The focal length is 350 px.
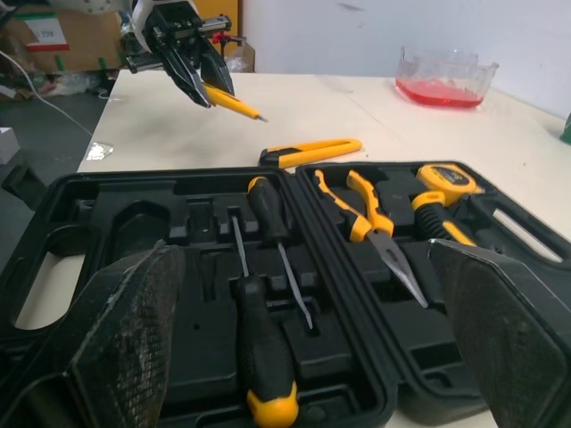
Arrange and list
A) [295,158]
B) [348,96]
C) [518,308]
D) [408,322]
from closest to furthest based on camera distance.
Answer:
[518,308] → [408,322] → [295,158] → [348,96]

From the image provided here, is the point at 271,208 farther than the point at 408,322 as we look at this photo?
Yes

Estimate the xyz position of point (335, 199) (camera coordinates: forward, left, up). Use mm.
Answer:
(285, -42, 11)

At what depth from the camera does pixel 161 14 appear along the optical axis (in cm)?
32.0

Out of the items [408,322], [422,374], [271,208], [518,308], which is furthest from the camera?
[271,208]

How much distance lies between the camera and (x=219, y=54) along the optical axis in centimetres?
34.6

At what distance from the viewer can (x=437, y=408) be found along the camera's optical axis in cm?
15.3

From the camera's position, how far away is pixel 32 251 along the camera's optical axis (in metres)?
0.209

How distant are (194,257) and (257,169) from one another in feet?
0.376

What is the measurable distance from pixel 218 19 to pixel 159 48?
0.221 feet

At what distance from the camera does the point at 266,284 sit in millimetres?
218

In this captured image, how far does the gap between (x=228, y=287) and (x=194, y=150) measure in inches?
8.78

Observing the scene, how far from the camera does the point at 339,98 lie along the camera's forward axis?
0.613m

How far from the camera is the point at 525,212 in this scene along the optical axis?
11.59 inches

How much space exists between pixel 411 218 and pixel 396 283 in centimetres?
7.9

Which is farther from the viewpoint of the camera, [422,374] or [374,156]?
[374,156]

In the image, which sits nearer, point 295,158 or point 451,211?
point 451,211

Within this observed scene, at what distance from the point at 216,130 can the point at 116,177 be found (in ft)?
0.591

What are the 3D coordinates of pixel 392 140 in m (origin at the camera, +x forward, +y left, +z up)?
(0.473, -0.146, 0.097)

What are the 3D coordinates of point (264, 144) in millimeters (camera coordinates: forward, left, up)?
(423, 23, 82)

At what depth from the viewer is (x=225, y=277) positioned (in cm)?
21.6

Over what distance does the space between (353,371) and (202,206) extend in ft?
0.562

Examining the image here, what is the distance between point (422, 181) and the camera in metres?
0.324
